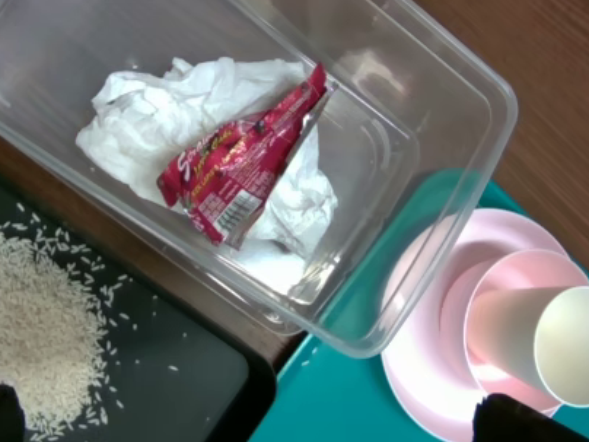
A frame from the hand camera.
required lateral move for the red snack wrapper - Left
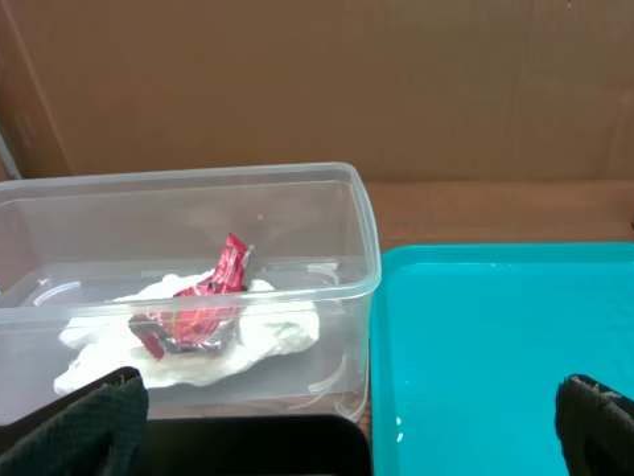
required lateral move for the red snack wrapper - Left
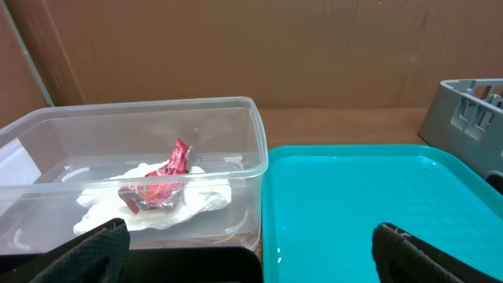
required lateral move for the red snack wrapper - Left
